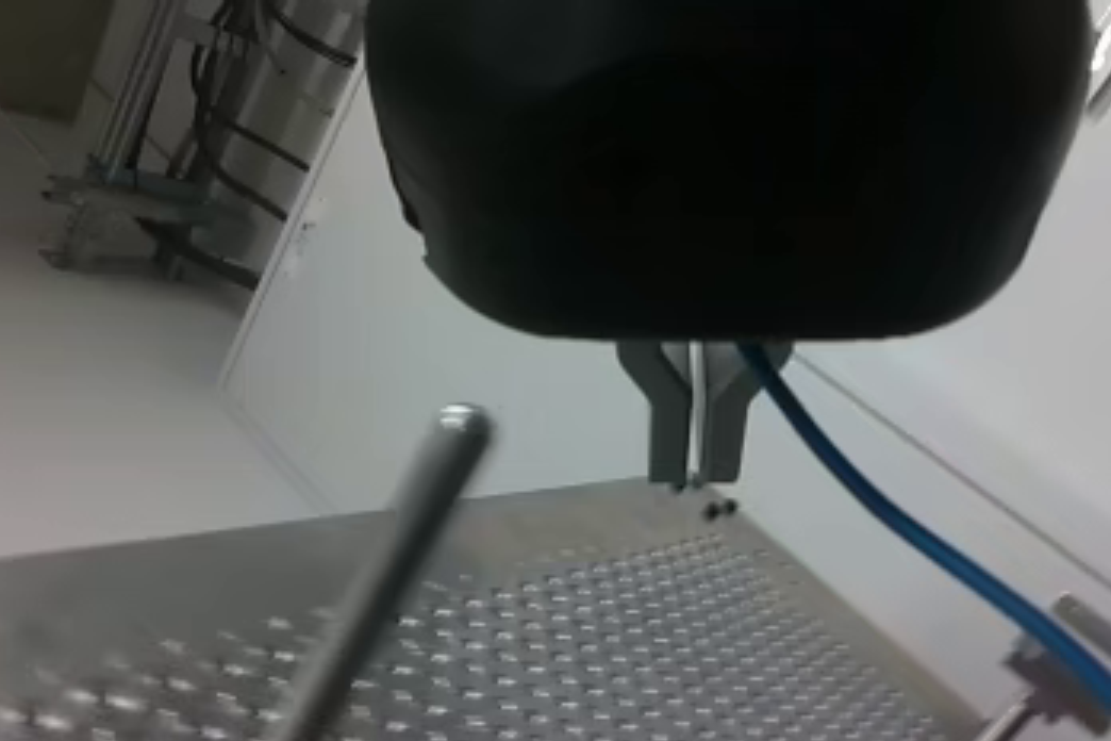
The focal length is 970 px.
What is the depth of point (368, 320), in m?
1.511
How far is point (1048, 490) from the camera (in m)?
1.168
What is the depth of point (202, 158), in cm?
188.1
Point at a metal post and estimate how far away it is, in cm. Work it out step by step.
Location: (461, 439)
Edges: (357, 578), (404, 605)
Apparent span = sqrt((404 - 357)**2 + (605 - 578)**2) = 54 px
Physical span ~ 1.1 cm
Depth = focal length * physical span / apparent span = 970 * 1.1 / 54 = 19.8 cm
